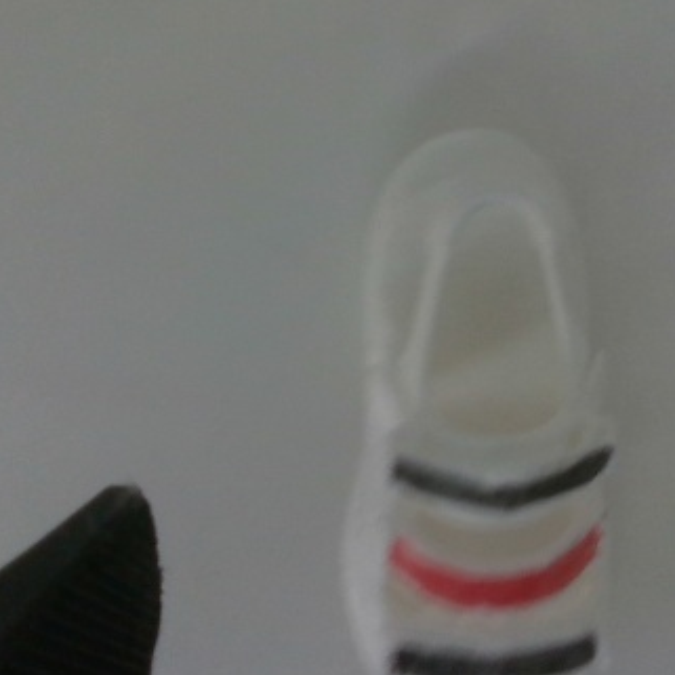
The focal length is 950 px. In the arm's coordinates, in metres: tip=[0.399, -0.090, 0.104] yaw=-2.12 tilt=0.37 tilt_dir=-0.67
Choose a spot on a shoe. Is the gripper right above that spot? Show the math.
Shoe: at (474, 554)
Going straight down, the gripper lands at: (400, 489)
Gap right in the picture ≈ 0.013 m
Gap up in the picture ≈ -0.012 m
Picture right, in the arm's axes = (cos(yaw), sin(yaw)) = (cos(-2.12), sin(-2.12)) = (-0.522, -0.853)
Picture up, in the arm's axes = (-sin(yaw), cos(yaw)) = (0.853, -0.522)
Move = gap right × picture right + gap up × picture up = 0.013 × (-0.522, -0.853) + (-0.012) × (0.853, -0.522) = (-0.017, -0.005) m
Target = tip + move = (0.399, -0.090) + (-0.017, -0.005) = (0.382, -0.095) m
Distance to move = √((-0.017)² + (-0.005)²) = 0.018 m
Lined up (within 0.02 m)? 0.018 < 0.02, so yes
